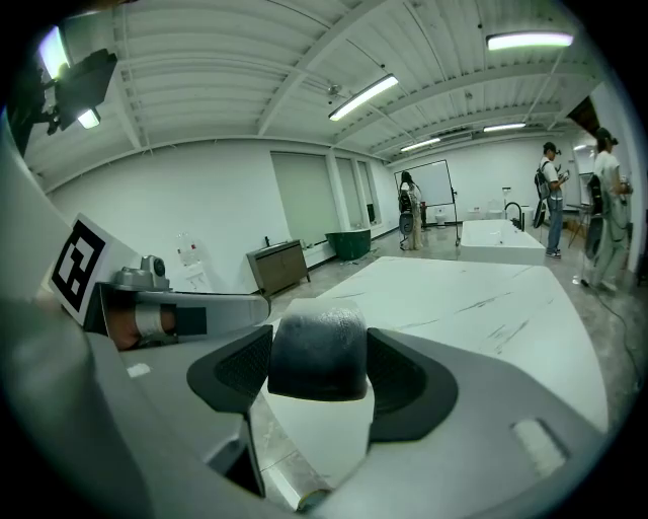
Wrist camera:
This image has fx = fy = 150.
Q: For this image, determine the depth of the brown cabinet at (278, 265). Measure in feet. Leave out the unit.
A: 21.6
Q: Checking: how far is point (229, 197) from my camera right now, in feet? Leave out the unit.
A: 21.0
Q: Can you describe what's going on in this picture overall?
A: A gripper is held over a white surface with dark, marble-like veins in a large room with white walls and long ceiling lights. Several people are standing farther back, some of them wearing backpacks. Furniture and a board on the wall can be seen around the room.
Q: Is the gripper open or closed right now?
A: The gripper is open, with a gap between its two dark fingers.
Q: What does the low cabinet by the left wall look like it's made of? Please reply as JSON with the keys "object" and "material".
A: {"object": "low cabinet", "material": "wood"}
